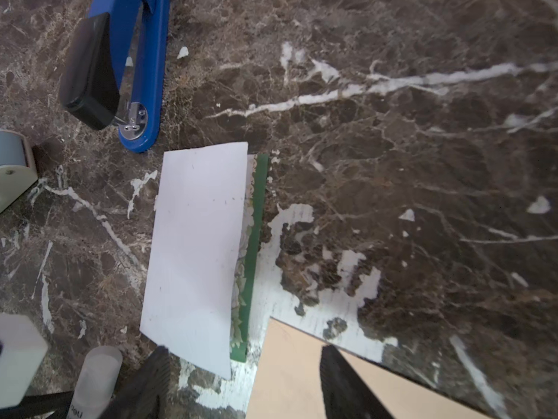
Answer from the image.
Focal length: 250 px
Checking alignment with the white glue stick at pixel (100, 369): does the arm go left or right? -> left
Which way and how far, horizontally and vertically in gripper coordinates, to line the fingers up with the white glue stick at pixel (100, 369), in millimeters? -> 104 to the left / 103 down
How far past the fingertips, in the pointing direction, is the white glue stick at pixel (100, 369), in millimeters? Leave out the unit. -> 50
